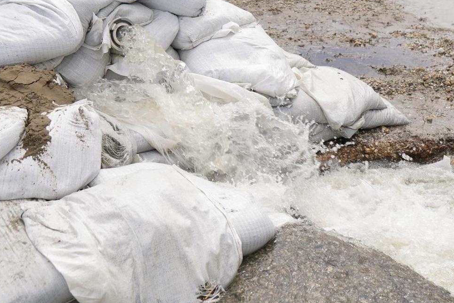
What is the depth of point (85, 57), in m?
2.965
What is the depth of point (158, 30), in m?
3.204
